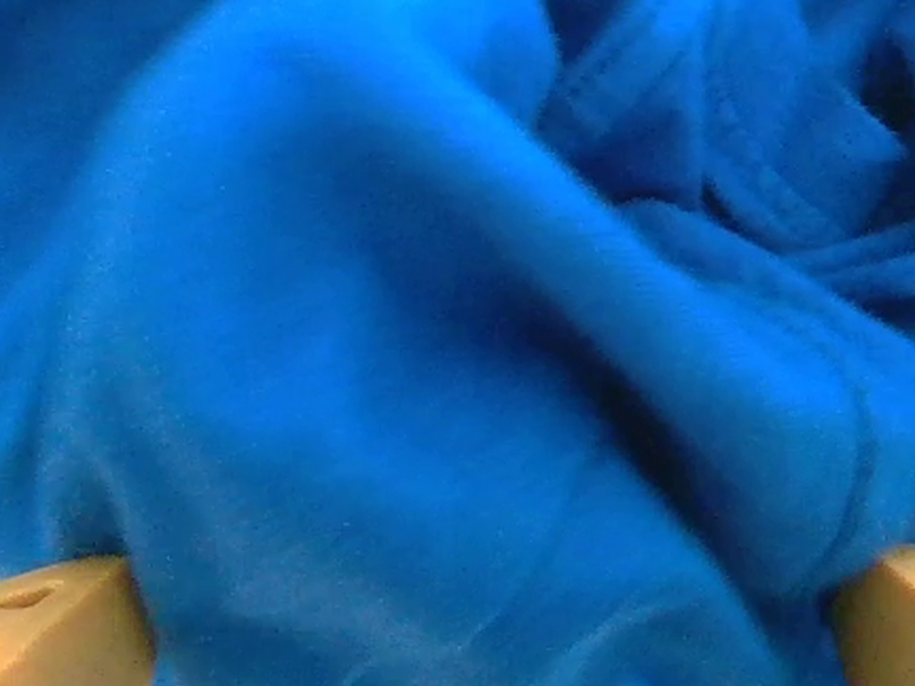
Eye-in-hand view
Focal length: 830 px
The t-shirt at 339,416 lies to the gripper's left.
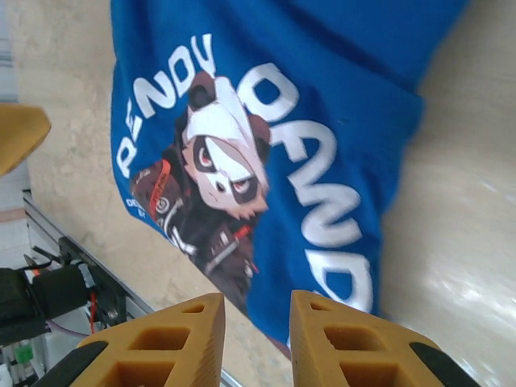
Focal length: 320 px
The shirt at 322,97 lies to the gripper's right.
